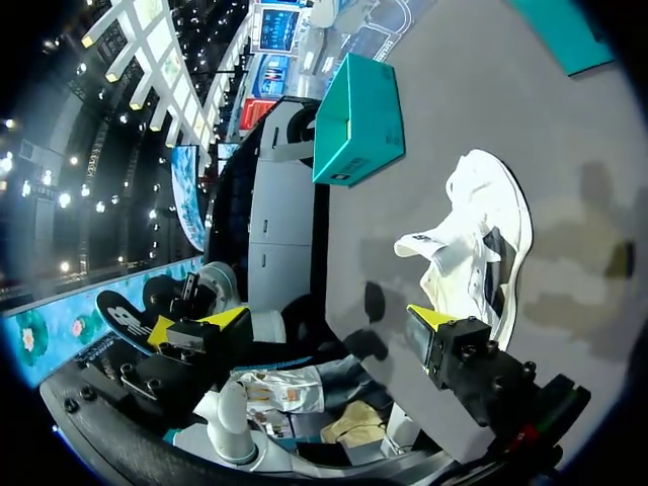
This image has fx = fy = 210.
Question: Looking at this photo, what's the depth of the shoe at (476, 244), in m? Just the number.
Answer: 0.18

Question: Quick one: the spot at (285, 99) nearer the lens than the spot at (502, 137)? (Y/N)
Answer: N.

Question: How much more remote from the camera is the spot at (247, 240) than the spot at (354, 90), in m? Just the number.
Answer: 2.12

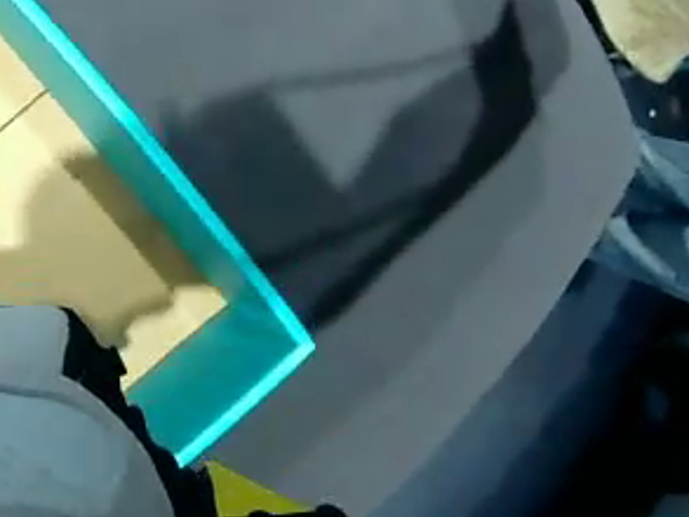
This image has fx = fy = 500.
Question: Looking at this photo, what's the depth of the spot at (577, 189), in m? Just the number.
Answer: 0.58

Question: Quick one: the spot at (492, 191) nearer the lens than the spot at (116, 283)? (Y/N)
Answer: N.

Question: How much more remote from the camera is the spot at (447, 217) than the spot at (175, 52), in m? Just the number.
Answer: 0.14

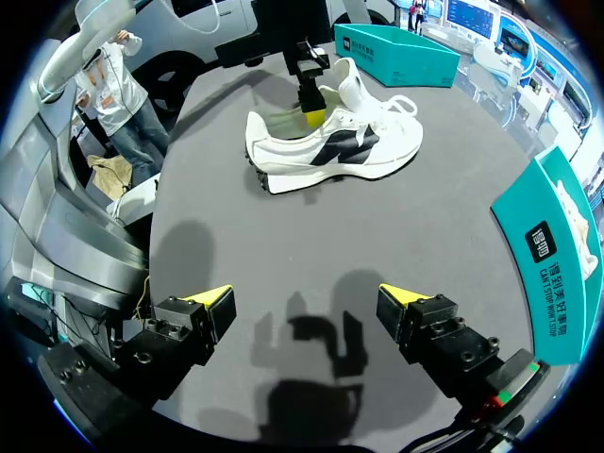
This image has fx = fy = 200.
Question: Looking at this photo, what's the depth of the shoe at (330, 157), in m? Just the number.
Answer: 0.26

Question: Quick one: the spot at (358, 327) nearer the lens than the spot at (157, 217)? (Y/N)
Answer: Y.

Question: How much more remote from the camera is the spot at (371, 149) than the spot at (217, 321), in m? Just the number.
Answer: 0.18

